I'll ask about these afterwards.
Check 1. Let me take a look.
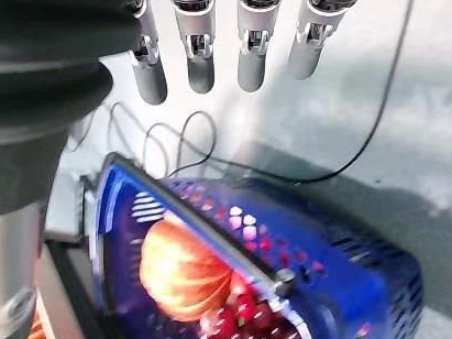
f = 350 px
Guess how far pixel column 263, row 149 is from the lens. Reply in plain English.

Maybe 0.774 meters.

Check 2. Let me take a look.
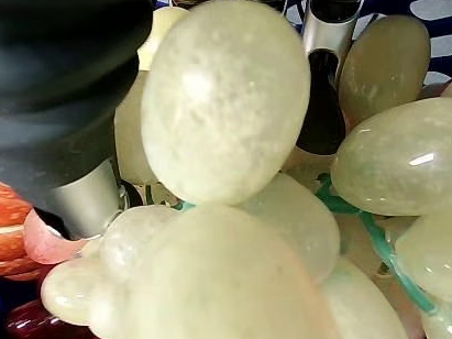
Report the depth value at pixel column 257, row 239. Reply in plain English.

0.066 meters, roughly.

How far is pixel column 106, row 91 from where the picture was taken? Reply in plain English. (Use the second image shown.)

The camera is 0.061 meters from pixel column 106, row 91.

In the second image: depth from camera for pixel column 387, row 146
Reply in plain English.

Around 0.076 meters.

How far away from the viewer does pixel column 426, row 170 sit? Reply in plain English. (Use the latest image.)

Close to 0.071 meters.

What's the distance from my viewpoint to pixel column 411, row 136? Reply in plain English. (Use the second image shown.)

The depth is 0.072 meters.

